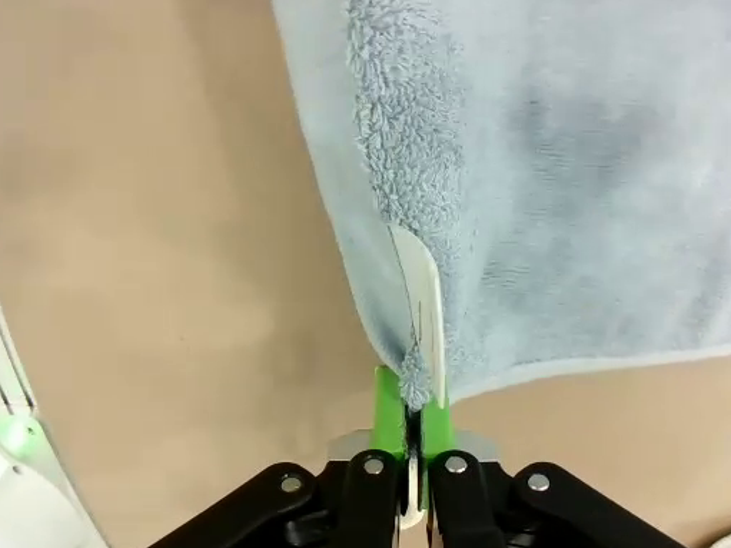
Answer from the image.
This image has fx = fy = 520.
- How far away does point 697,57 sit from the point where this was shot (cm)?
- 14.3 cm
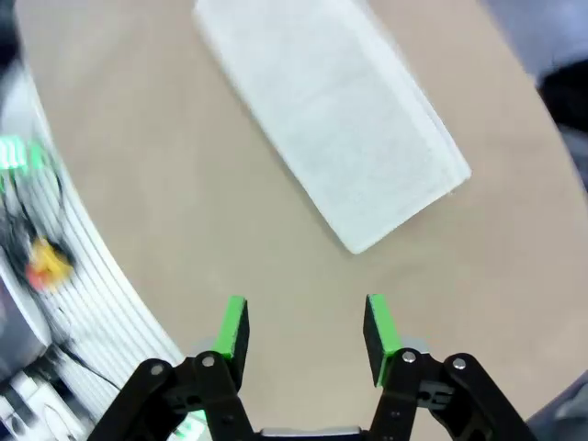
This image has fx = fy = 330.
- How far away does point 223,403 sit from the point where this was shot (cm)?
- 8.3 cm
